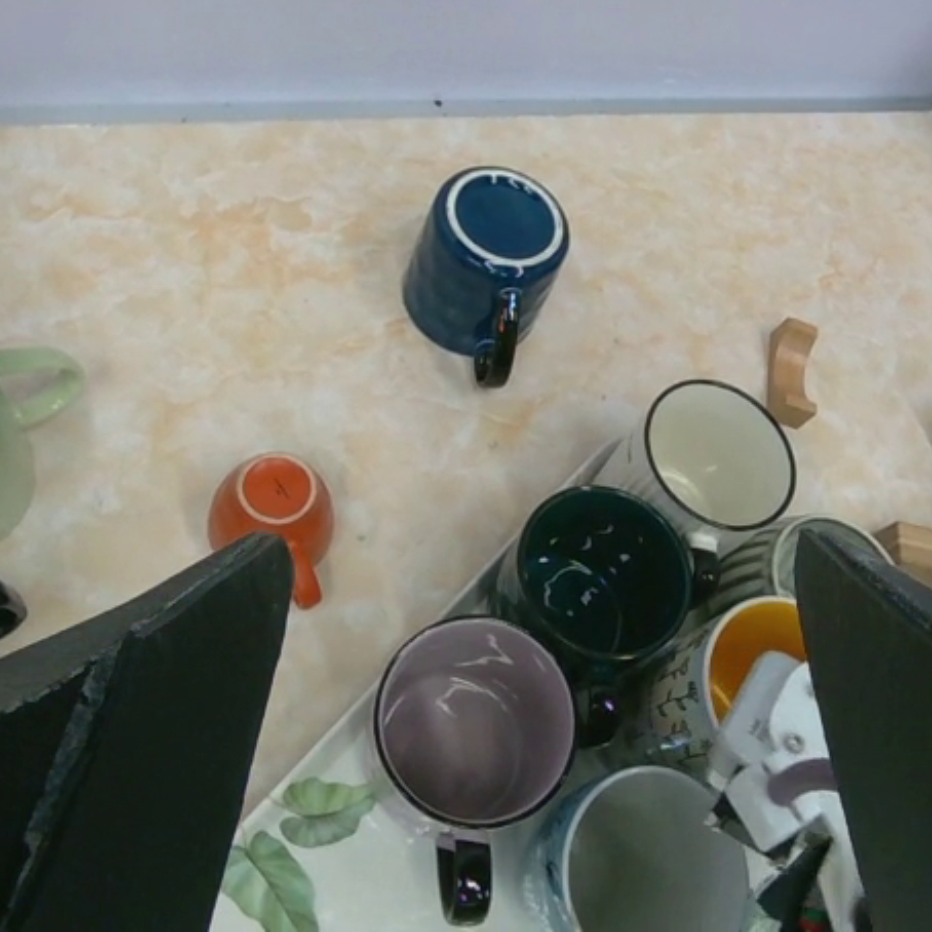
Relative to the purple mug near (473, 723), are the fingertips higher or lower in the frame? Higher
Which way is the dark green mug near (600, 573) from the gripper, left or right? Right
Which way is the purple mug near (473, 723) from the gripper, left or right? Left
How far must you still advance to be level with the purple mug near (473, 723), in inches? 3.8 in
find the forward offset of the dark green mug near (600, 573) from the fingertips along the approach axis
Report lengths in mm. 173 mm
